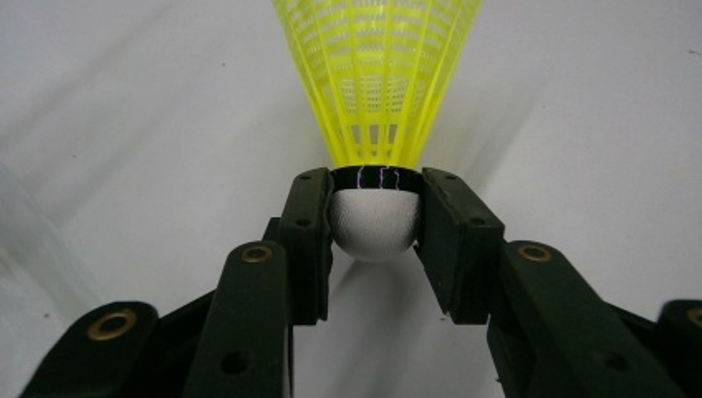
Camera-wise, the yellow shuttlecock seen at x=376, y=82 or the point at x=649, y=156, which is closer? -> The yellow shuttlecock seen at x=376, y=82.
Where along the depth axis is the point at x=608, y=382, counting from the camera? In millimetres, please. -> 44 millimetres.
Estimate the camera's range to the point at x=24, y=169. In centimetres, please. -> 15 centimetres.
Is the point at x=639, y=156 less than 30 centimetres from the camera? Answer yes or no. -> Yes.
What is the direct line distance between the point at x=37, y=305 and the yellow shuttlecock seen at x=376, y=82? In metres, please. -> 0.14 metres.
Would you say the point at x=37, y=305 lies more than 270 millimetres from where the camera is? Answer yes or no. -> No.
